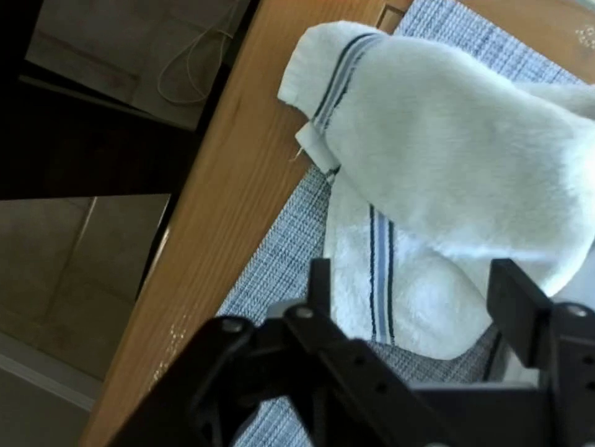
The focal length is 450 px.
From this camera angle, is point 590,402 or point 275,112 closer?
point 590,402

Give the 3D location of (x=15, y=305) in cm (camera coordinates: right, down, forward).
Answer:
(-66.1, 19.2, 112.0)

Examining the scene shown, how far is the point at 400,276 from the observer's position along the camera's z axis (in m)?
0.314

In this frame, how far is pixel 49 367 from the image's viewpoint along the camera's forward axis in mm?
1084

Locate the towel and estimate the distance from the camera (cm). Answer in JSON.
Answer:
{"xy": [457, 143], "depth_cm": 27.2}

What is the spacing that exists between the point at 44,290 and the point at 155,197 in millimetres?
351

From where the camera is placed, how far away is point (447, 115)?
10.69 inches

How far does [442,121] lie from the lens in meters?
0.273

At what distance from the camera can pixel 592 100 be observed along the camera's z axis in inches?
9.81

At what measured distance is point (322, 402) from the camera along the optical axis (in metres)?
0.102

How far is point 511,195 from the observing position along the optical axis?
259 mm

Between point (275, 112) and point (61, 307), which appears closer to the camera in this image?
point (275, 112)

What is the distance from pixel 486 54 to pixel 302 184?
0.156 metres

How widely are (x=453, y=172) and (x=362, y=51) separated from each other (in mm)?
98

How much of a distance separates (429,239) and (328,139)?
0.097 meters

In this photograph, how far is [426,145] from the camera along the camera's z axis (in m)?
0.281

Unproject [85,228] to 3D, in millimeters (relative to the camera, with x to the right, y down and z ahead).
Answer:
(-480, 12, 1073)

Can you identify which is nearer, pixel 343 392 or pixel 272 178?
pixel 343 392
